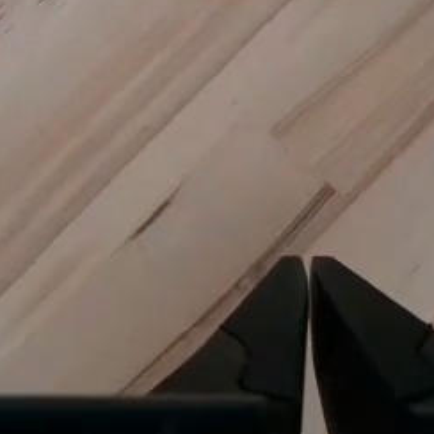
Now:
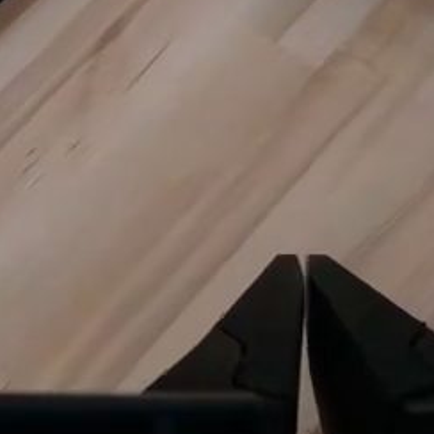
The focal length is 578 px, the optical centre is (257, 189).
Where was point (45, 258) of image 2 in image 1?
[10, 104]
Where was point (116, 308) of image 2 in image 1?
[75, 150]
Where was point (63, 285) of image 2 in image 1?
[26, 128]
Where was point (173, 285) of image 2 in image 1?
[131, 128]
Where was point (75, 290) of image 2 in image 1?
[37, 133]
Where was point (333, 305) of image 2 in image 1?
on the gripper
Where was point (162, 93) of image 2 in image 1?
out of view
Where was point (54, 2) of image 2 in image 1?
out of view
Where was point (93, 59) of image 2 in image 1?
out of view
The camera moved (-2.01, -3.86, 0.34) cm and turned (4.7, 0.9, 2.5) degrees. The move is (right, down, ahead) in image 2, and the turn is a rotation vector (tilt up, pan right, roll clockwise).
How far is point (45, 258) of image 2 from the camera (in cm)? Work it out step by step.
Match in image 1: (10, 104)
Lens distortion: small
Without the rotation = (10, 104) rotated by (-4.7, -0.9, -2.5) degrees = (-1, 163)
Disparity in y = 163 - 258 = -95 px
Pixels from centre = 163 - 189 = -26 px
Depth = (focal length * move down - pixels from centre * move ahead) / disparity = (578 * (-3.86) - (-26) * 0.34) / (-95) = (-2231.08 - (-8.84)) / (-95) = -2222.24 / (-95) = 23.4 cm
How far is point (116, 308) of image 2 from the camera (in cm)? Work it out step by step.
Match in image 1: (75, 150)
Lens distortion: small
Without the rotation = (75, 150) rotated by (-4.7, -0.9, -2.5) degrees = (65, 206)
Disparity in y = 206 - 308 = -102 px
Pixels from centre = 206 - 189 = 17 px
Depth = (focal length * move down - pixels from centre * move ahead) / disparity = (578 * (-3.86) - 17 * 0.34) / (-102) = (-2231.08 - 5.78) / (-102) = -2236.86 / (-102) = 21.9 cm
